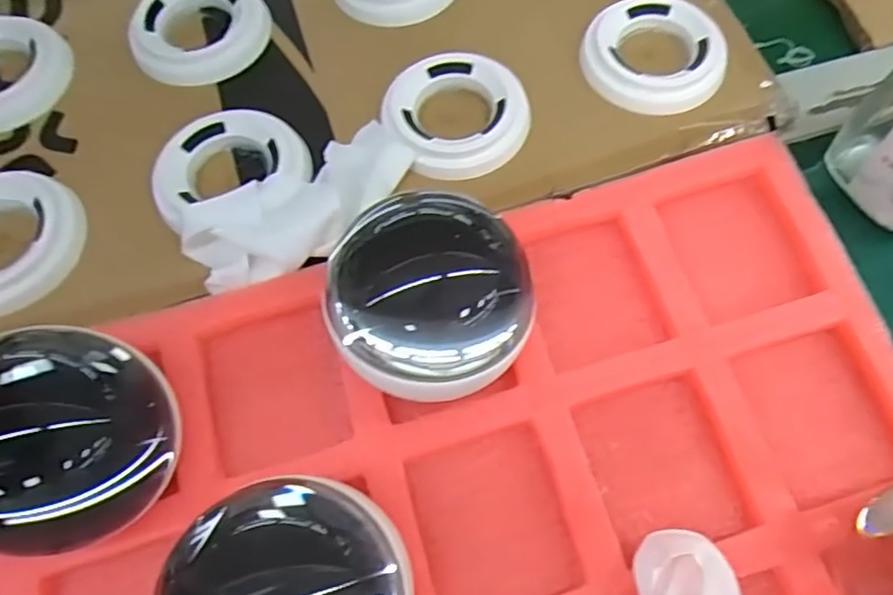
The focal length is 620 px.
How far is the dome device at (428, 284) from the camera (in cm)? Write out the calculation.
Edges: (322, 299), (534, 299)
Real span ≈ 8.0 cm
Span in pixels = 534 - 322 = 212 px
Distance = focal length · real span / span in pixels = 620 · 8.0 / 212 = 23.4 cm
